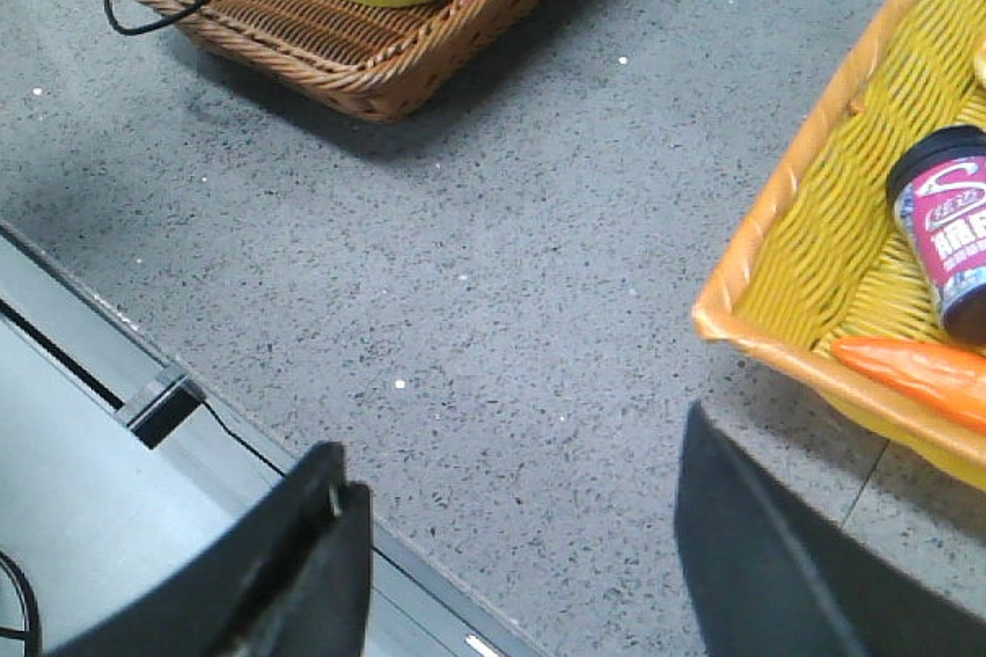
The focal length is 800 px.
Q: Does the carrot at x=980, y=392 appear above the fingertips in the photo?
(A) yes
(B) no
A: (A) yes
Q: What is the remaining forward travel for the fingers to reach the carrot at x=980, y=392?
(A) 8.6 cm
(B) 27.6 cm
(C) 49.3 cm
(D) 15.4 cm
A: (D) 15.4 cm
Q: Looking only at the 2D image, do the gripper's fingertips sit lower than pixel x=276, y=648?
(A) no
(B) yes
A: (A) no
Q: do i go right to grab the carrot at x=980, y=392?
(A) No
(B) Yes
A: (B) Yes
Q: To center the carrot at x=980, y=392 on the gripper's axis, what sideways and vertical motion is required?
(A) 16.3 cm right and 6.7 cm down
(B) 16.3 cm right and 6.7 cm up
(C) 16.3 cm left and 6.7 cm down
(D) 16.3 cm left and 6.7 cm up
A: (A) 16.3 cm right and 6.7 cm down
